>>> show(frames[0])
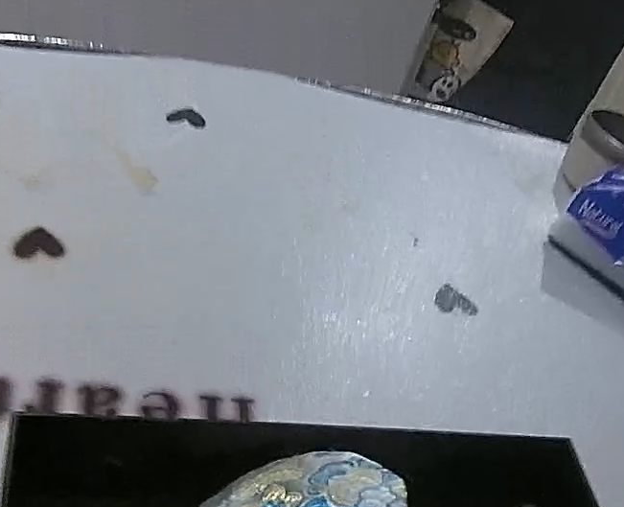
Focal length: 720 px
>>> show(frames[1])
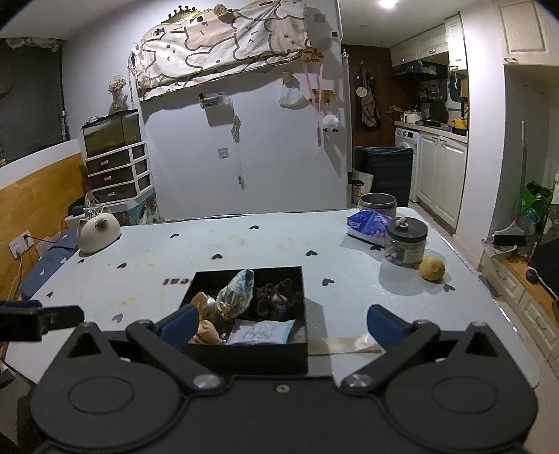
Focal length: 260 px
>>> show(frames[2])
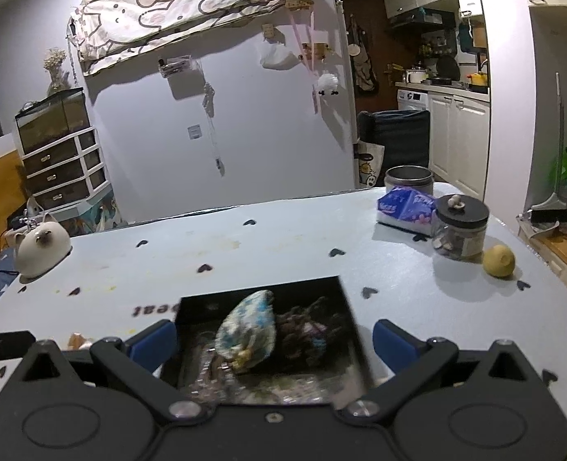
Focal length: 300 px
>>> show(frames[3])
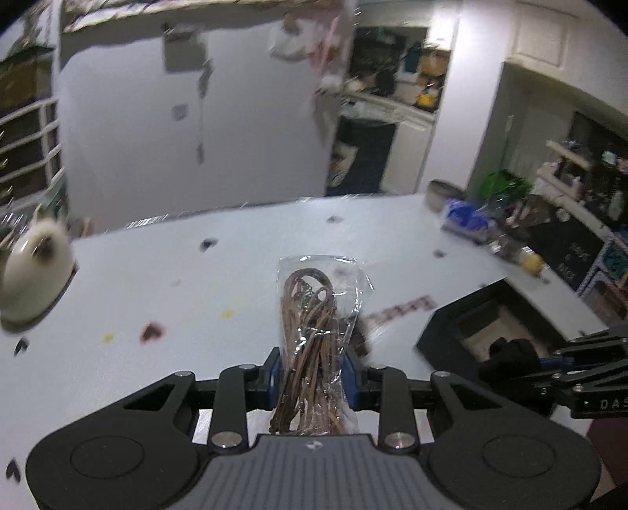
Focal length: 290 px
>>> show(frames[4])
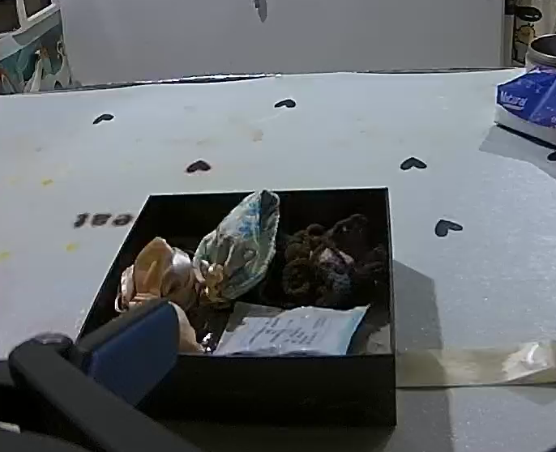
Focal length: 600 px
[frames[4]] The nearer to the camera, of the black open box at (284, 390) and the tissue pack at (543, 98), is the black open box.
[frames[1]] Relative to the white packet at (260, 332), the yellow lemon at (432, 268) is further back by 118 mm.
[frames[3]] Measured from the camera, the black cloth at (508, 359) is 167 mm away.
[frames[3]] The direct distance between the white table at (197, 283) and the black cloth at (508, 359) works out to 386 mm.
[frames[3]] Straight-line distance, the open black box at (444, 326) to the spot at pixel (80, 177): 1214 mm.
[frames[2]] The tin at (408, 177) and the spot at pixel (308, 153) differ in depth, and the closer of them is the tin at (408, 177).
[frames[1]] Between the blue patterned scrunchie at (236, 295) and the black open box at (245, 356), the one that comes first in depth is the black open box.
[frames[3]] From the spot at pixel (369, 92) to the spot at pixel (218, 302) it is 2932 mm.
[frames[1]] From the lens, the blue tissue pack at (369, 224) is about 626 mm away.
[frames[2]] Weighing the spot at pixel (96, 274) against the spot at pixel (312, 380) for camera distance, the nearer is the spot at pixel (312, 380).
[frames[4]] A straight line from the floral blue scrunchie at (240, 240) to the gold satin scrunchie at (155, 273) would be 63 mm long.
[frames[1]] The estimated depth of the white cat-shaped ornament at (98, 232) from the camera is 710 mm.
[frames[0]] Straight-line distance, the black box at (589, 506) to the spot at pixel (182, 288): 223 mm.
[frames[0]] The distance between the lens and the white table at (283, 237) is 417 mm.
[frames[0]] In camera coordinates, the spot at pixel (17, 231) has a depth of 363 mm.
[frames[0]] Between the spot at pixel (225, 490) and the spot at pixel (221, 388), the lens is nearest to the spot at pixel (225, 490).
